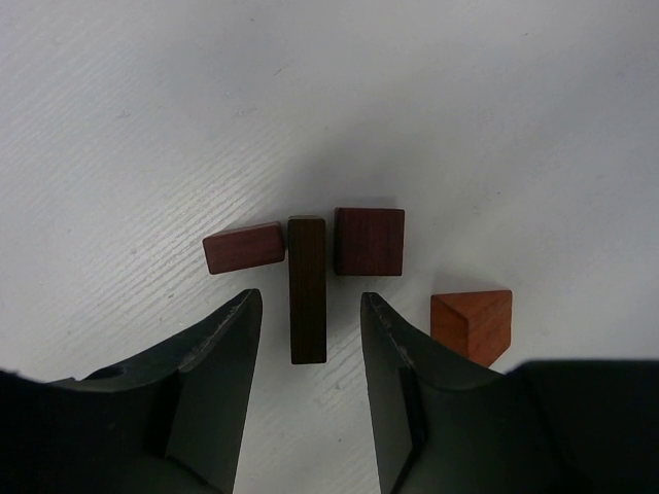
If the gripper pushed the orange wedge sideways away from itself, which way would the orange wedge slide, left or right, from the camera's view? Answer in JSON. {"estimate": "right"}
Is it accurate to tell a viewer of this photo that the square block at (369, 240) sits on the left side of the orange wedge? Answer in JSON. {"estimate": "yes"}
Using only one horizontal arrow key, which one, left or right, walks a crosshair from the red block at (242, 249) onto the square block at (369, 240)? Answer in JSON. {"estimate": "right"}
